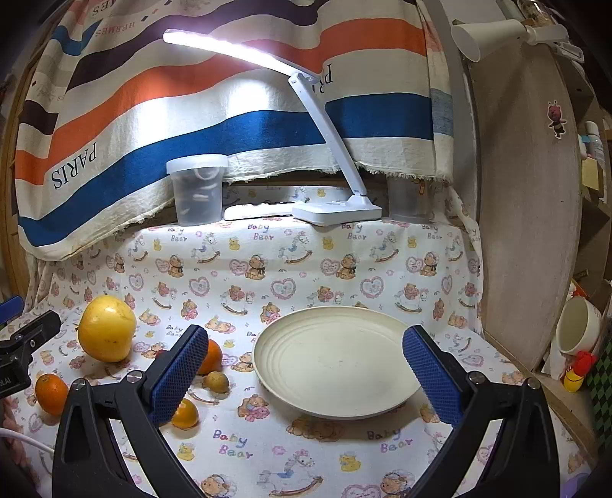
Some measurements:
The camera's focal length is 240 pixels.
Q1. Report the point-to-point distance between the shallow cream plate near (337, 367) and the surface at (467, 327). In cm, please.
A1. 25.6cm

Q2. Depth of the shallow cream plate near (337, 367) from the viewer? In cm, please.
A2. 23.7cm

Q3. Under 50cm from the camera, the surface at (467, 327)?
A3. Yes

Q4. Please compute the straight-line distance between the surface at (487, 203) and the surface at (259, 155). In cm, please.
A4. 37.7cm

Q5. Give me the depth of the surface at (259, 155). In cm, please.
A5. 33.4cm

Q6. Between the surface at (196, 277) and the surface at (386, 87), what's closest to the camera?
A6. The surface at (386, 87)

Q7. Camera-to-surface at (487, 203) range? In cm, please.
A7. 29.2cm

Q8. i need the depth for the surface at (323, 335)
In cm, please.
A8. 29.6cm

